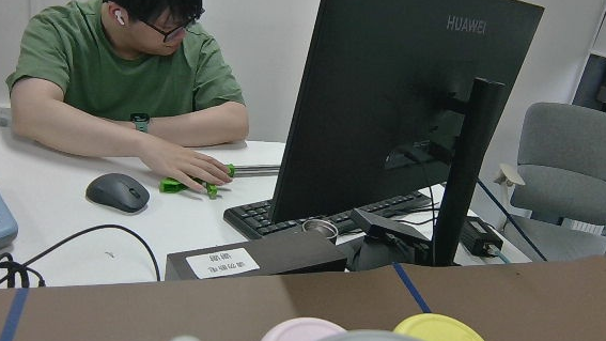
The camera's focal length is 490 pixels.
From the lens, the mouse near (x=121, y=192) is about 32.2 inches away.
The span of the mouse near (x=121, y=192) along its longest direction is 3.8 inches.
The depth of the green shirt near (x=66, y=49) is 39.8 inches.
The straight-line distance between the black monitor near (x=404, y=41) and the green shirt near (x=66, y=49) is 29.5 inches.
